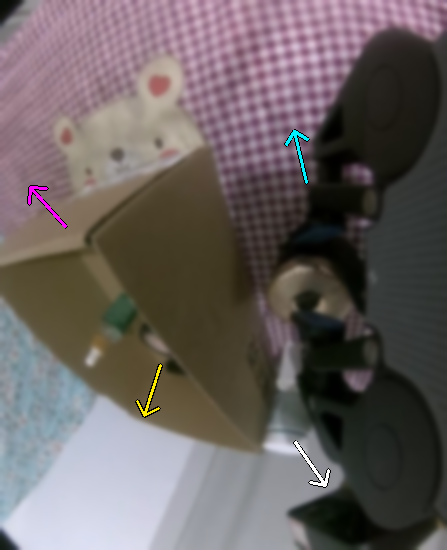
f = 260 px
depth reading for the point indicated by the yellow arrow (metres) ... 0.33
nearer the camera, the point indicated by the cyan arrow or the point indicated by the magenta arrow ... point indicated by the cyan arrow
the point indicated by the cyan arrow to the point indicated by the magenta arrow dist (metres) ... 0.30
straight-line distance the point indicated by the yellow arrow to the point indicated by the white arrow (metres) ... 1.01
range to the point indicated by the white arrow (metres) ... 0.80
